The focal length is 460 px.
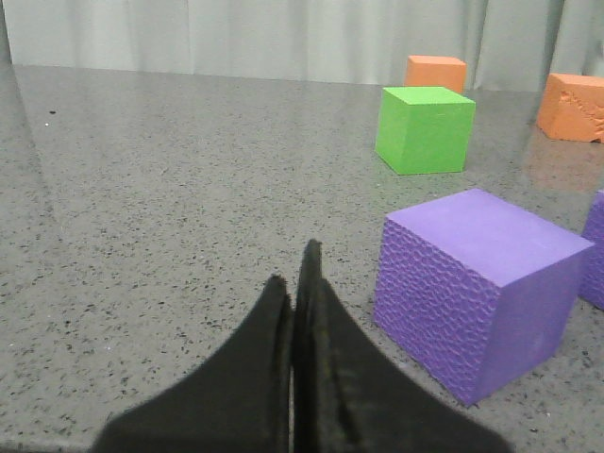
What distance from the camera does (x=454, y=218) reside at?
0.201 m

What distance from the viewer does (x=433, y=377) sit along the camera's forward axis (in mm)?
198

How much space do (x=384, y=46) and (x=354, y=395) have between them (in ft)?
2.304

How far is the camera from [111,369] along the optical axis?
195mm

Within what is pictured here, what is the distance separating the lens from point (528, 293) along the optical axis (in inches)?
6.71

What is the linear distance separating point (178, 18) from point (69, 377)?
0.633 m

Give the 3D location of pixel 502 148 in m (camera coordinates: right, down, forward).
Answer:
(0.201, -0.057, 0.470)

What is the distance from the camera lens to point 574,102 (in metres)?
0.484

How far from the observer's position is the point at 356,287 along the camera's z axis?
252 millimetres

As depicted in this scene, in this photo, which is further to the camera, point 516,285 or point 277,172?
point 277,172

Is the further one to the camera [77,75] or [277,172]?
[77,75]

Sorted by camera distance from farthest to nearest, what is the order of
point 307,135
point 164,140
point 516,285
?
1. point 307,135
2. point 164,140
3. point 516,285

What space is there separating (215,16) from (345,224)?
20.20 inches

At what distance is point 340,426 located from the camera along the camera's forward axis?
0.065 meters

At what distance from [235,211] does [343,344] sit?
0.815ft

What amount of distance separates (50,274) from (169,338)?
8.9 cm

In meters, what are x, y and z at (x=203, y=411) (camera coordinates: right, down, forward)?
(-0.013, 0.027, 0.061)

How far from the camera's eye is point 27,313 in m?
0.223

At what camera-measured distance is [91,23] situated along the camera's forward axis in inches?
28.26

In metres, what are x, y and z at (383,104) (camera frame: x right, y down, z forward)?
(0.073, -0.092, 0.420)

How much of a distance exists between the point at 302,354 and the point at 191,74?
2.314ft

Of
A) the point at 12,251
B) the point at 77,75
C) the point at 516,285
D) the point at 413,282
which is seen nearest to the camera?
the point at 516,285
